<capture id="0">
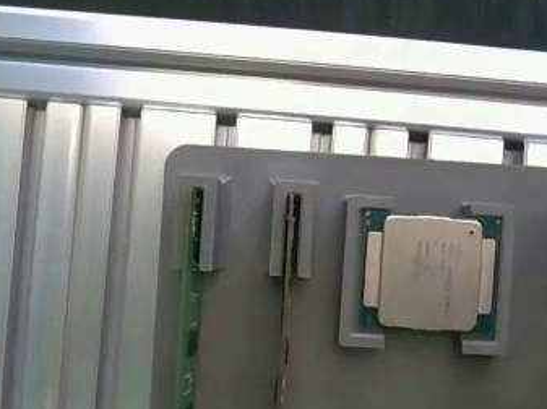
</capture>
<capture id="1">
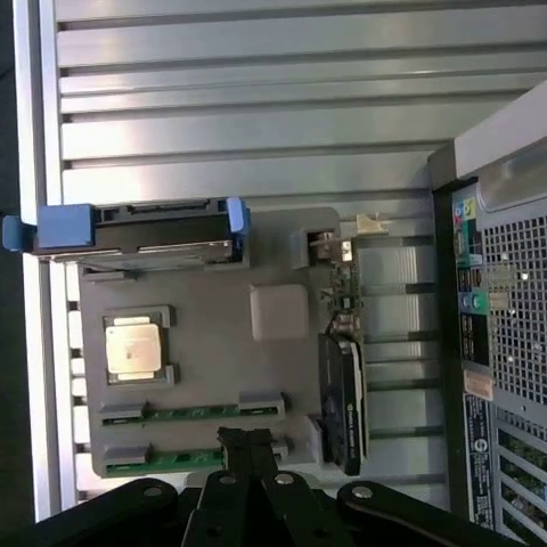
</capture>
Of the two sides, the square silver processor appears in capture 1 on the left.
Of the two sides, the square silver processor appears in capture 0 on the right.
